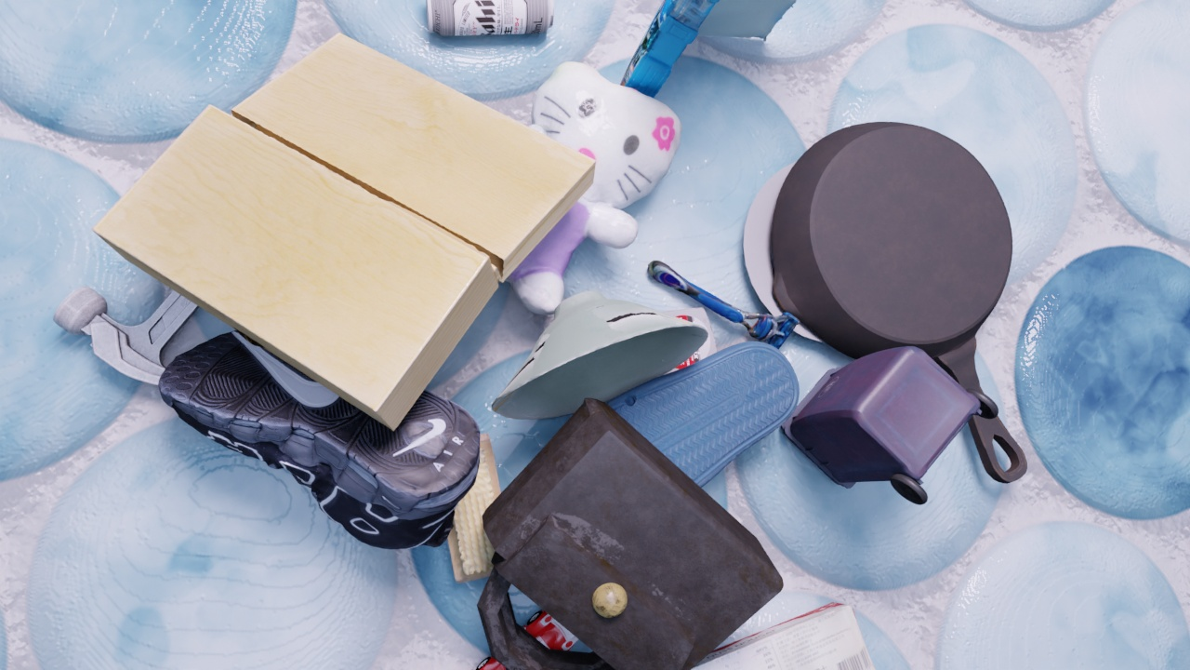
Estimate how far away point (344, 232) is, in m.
0.572
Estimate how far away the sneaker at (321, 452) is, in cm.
64.6
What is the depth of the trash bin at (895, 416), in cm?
69.9
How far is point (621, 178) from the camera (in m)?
0.671
